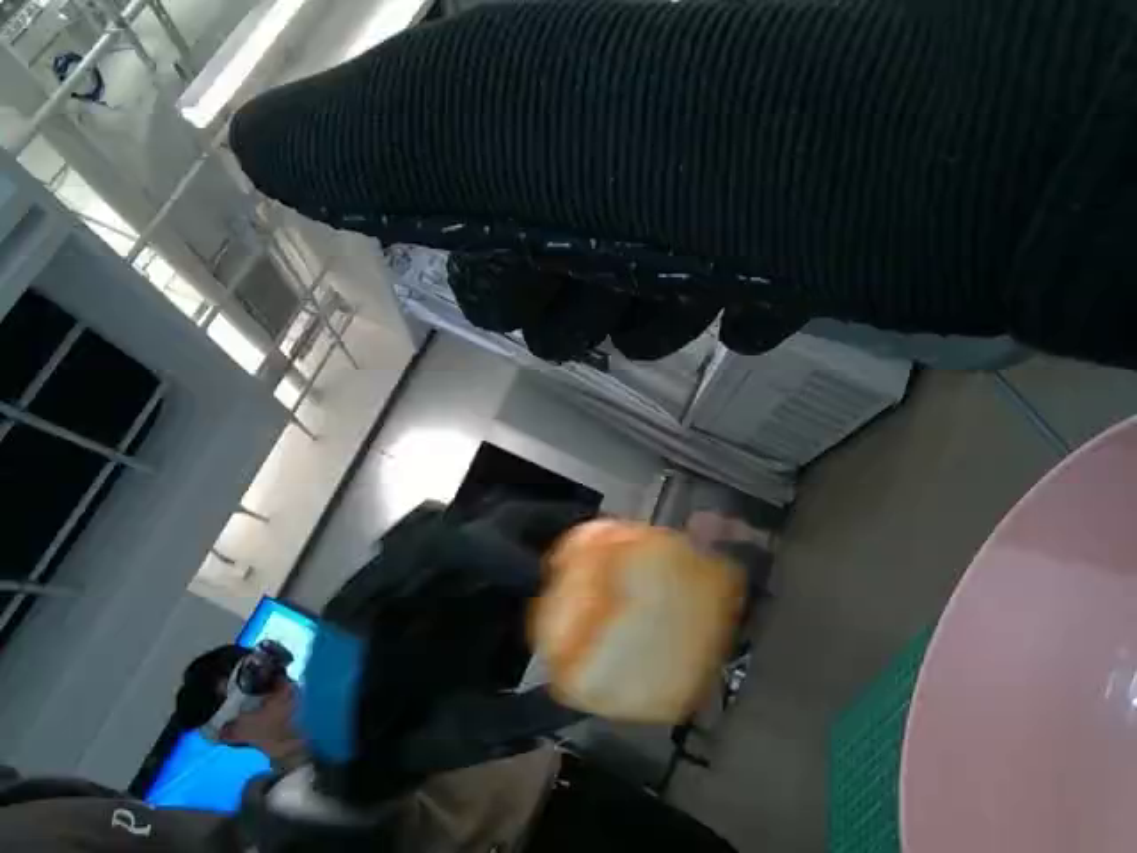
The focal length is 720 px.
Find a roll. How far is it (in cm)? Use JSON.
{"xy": [636, 613], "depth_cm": 17.3}
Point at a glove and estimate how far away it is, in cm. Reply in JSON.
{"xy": [747, 162], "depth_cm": 7.7}
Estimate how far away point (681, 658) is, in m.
0.174
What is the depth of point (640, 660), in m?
0.172
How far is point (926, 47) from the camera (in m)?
0.070
